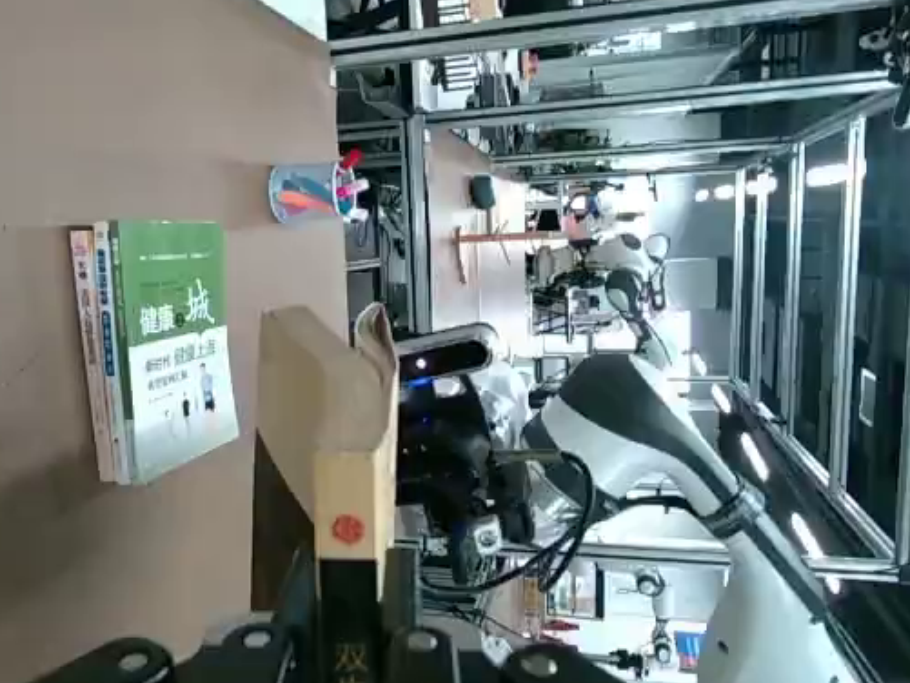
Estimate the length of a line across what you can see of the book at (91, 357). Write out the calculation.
True size ≈ 22.9 cm
Edges: (80, 229), (103, 480)
Size in pixels = sqrt((103 - 80)^2 + (480 - 229)^2) = 252 px
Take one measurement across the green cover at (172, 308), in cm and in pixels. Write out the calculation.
True size ≈ 23.5 cm
Edges: (166, 223), (183, 462)
Size in pixels = sqrt((183 - 166)^2 + (462 - 223)^2) = 240 px
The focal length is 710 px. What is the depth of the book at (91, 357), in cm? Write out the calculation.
Distance = focal length * true size / size in pixels = 710 * 22.9 / 252 = 64.5 cm
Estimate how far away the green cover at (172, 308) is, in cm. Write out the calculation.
Distance = focal length * true size / size in pixels = 710 * 23.5 / 240 = 69.5 cm
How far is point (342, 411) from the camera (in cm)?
14.1
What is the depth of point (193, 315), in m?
0.718
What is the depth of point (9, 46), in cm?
54.9
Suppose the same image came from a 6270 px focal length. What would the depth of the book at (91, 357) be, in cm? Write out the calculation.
Distance = focal length * true size / size in pixels = 6270 * 22.9 / 252 = 569.8 cm
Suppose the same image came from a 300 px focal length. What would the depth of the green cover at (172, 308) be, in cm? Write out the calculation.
Distance = focal length * true size / size in pixels = 300 * 23.5 / 240 = 29.4 cm
